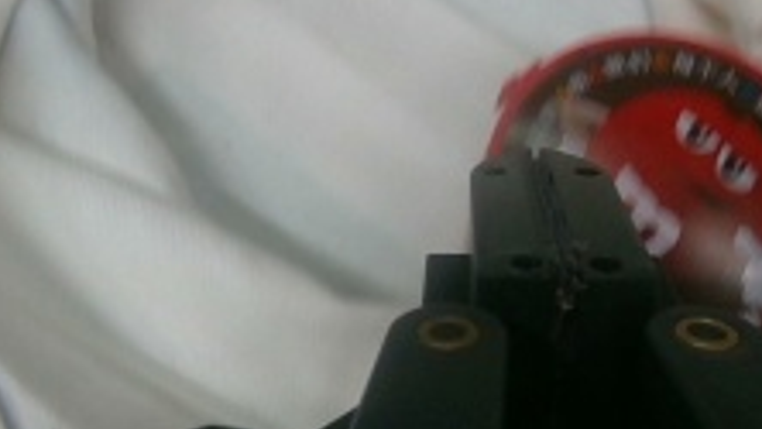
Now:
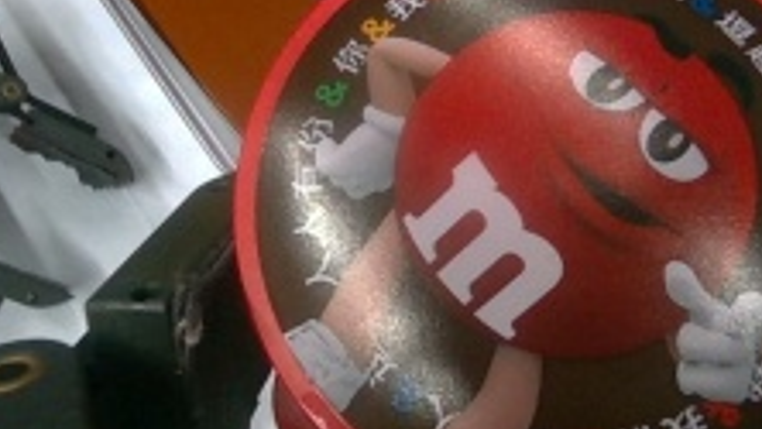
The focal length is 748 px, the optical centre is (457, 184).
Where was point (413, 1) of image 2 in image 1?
moved
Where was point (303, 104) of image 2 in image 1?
moved
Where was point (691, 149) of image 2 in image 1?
moved
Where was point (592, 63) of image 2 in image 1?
moved
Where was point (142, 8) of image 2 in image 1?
out of view
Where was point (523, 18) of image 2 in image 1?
moved
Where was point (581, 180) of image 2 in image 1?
moved
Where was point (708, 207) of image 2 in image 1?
moved
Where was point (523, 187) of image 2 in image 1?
moved
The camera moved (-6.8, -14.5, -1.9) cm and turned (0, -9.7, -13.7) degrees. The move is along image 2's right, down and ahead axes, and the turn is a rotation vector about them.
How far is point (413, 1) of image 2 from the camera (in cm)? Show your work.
Same point in image 1: it moved, so can't triangulate
Depth by eye ≈ 8.3 cm
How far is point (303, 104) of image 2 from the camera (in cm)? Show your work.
Same point in image 1: it moved, so can't triangulate
Depth by eye ≈ 7.9 cm
